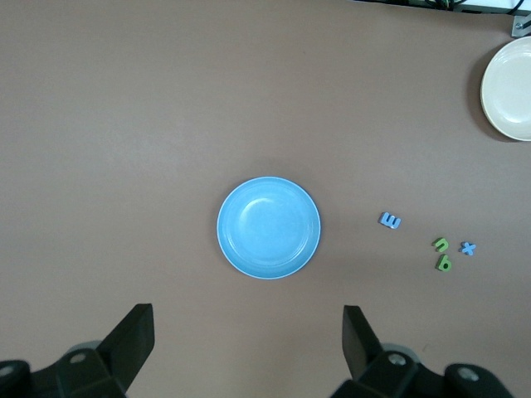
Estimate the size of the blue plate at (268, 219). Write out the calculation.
Physical span ≈ 19.9 cm
Edges: (268, 177), (268, 279)
Span in the image = 279 - 177 = 102 px
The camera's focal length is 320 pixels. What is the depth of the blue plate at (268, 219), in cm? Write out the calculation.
Depth = focal length · physical span / span in the image = 320 · 19.9 / 102 = 62.4 cm
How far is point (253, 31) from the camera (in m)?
0.621
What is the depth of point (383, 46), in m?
0.632
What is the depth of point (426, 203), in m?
0.654
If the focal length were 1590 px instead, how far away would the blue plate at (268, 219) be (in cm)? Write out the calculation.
Depth = focal length · physical span / span in the image = 1590 · 19.9 / 102 = 310.2 cm
